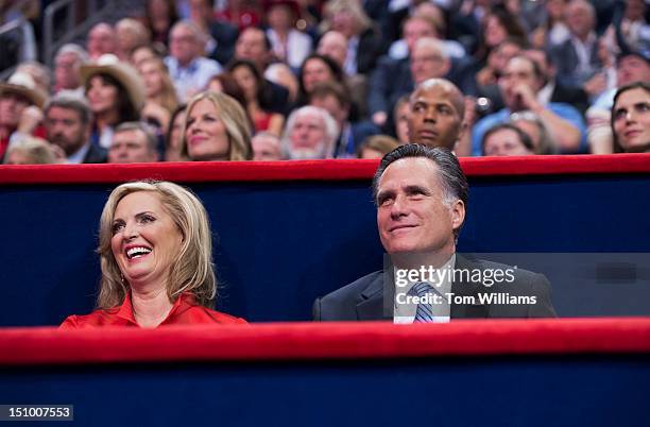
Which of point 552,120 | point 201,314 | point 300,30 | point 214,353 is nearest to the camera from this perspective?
point 214,353

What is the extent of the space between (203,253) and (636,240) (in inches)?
42.3

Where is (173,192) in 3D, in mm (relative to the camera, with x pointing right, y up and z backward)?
(-373, 51, -2764)

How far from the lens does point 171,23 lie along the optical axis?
788cm

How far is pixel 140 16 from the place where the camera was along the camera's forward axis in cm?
812

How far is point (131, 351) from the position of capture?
1.57 m

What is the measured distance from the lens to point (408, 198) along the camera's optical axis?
261 cm

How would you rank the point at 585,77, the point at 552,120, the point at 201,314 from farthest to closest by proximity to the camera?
1. the point at 585,77
2. the point at 552,120
3. the point at 201,314

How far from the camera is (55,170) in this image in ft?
9.72

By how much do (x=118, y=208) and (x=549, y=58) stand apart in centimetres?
413

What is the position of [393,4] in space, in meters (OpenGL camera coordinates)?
(0.46, 1.39, -7.50)

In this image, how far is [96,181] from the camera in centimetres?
295

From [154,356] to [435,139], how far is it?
2308mm

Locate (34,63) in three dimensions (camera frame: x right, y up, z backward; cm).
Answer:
(-173, 89, -668)

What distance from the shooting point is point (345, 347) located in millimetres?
1578

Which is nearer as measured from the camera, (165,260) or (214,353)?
(214,353)

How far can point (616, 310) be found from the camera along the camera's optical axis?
8.67ft

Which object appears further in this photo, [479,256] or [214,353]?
[479,256]

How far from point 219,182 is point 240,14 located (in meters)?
4.95

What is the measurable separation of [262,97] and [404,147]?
304cm

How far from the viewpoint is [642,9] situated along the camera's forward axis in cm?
678

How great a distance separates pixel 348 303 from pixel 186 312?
393mm

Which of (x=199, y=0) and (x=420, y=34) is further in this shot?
(x=199, y=0)
